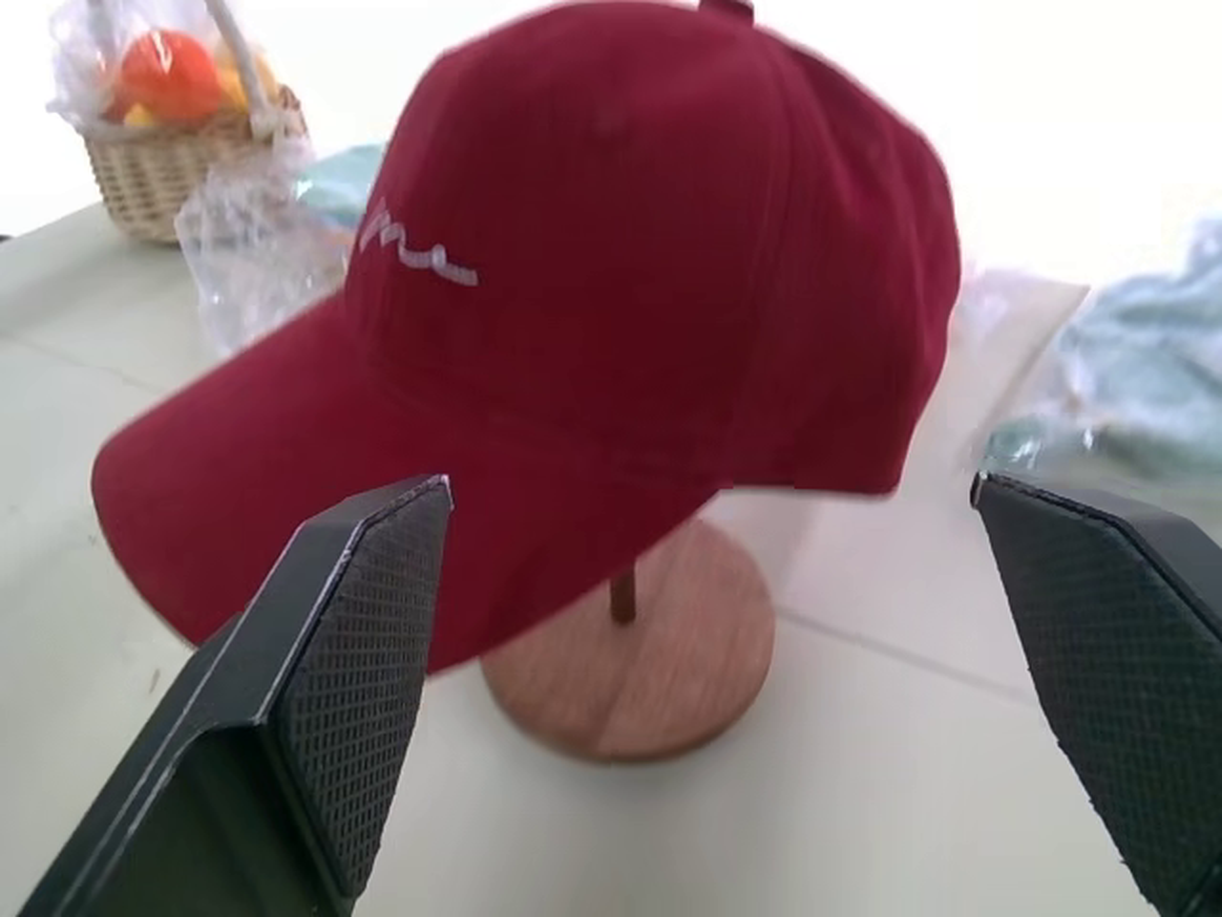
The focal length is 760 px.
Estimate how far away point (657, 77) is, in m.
0.171
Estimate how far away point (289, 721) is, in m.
0.059
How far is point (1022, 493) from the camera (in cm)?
9.4
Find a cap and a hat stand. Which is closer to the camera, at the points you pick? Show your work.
Cap: pixel (652, 281), depth ≈ 16.5 cm
Hat stand: pixel (655, 663), depth ≈ 32.5 cm
Depths: 16.5 < 32.5
Closer to the camera: cap
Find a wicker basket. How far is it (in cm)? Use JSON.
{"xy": [149, 167], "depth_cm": 65.0}
